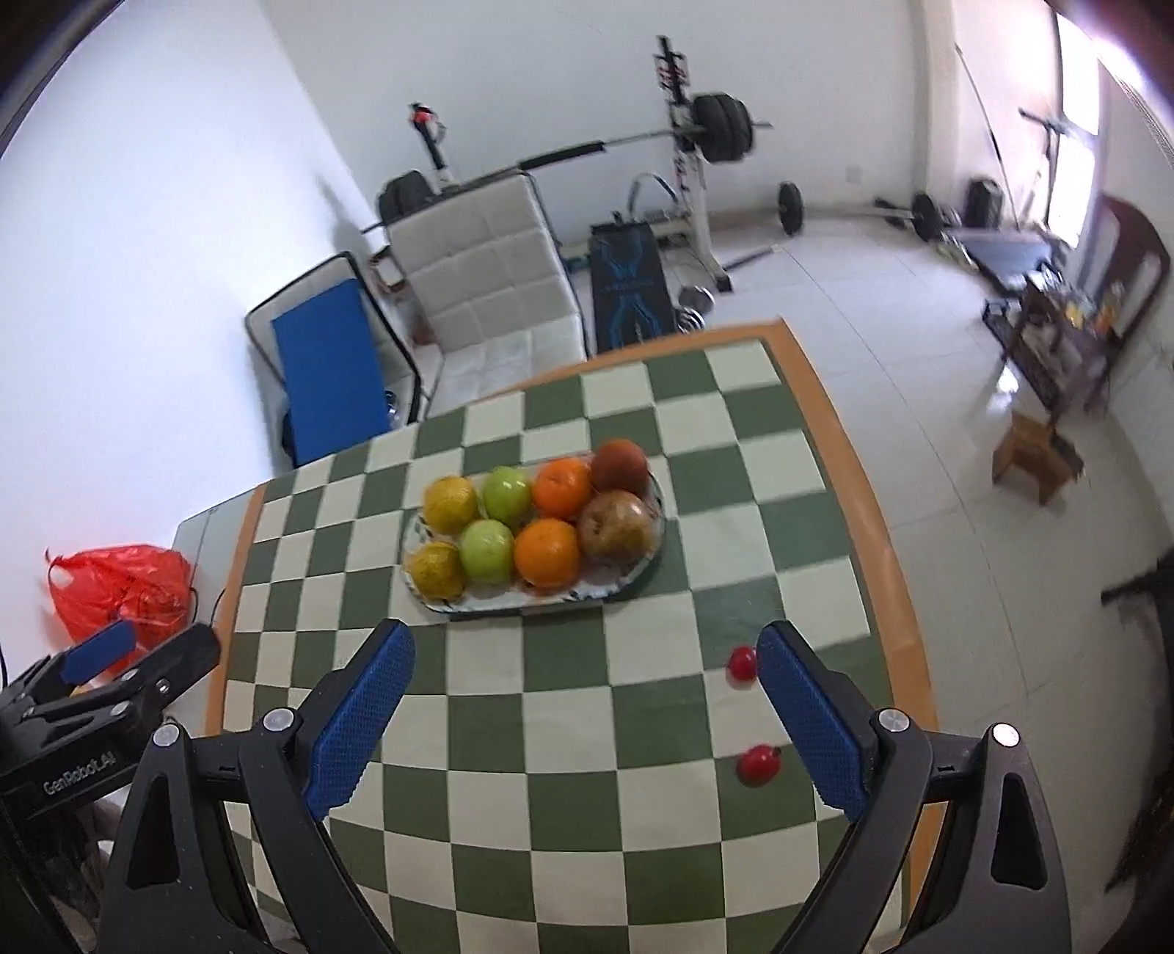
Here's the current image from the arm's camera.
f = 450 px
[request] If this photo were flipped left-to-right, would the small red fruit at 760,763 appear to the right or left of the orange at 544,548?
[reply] left
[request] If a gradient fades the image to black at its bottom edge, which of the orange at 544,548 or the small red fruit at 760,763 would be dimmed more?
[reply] the small red fruit
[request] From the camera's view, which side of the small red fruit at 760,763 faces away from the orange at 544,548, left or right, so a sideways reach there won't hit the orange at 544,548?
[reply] right
